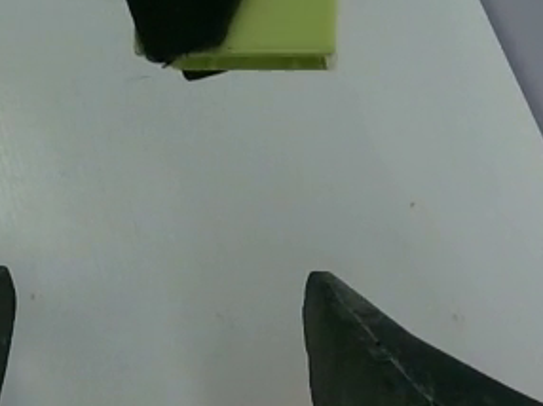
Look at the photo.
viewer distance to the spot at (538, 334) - 53.5 cm.
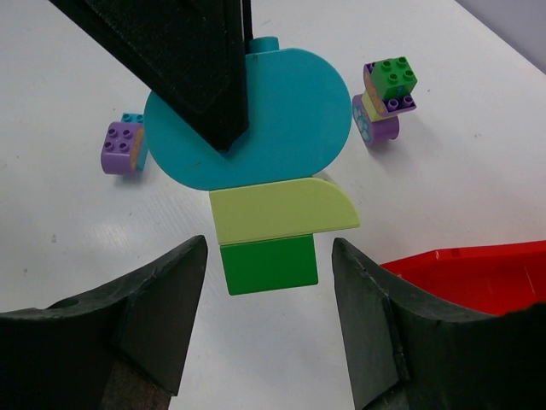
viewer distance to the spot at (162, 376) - 10.0 cm.
